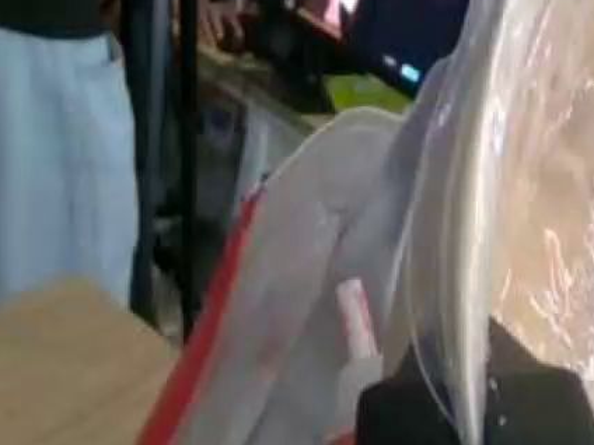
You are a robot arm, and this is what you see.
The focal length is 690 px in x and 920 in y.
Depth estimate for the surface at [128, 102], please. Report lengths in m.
I'd estimate 0.825 m.

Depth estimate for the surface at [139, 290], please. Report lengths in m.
I'd estimate 0.932 m.

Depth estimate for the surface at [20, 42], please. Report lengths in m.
I'd estimate 0.695 m.

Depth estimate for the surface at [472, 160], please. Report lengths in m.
I'd estimate 0.123 m.

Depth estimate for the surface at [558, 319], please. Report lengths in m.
I'd estimate 0.167 m.

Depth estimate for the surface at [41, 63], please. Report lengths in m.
I'd estimate 0.709 m.

